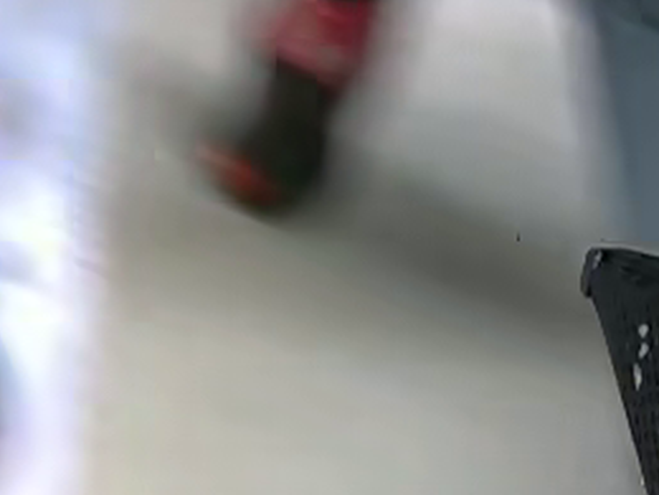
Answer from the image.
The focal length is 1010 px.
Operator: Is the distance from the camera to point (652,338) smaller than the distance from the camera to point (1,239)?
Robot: yes
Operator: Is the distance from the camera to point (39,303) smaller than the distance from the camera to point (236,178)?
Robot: yes
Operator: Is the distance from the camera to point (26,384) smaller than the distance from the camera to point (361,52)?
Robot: yes
